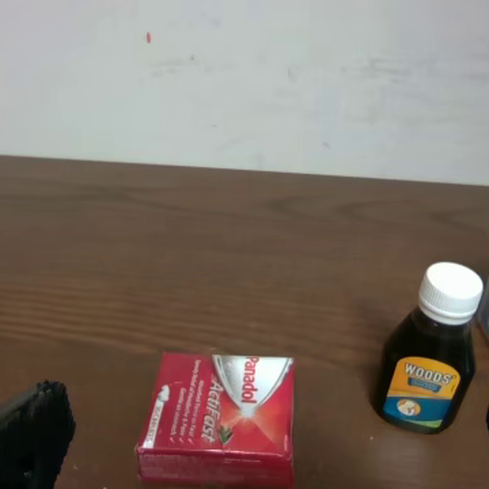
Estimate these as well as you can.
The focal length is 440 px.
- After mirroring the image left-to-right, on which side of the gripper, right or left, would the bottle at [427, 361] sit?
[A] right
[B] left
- B
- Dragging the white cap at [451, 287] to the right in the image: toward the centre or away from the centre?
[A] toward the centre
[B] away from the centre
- B
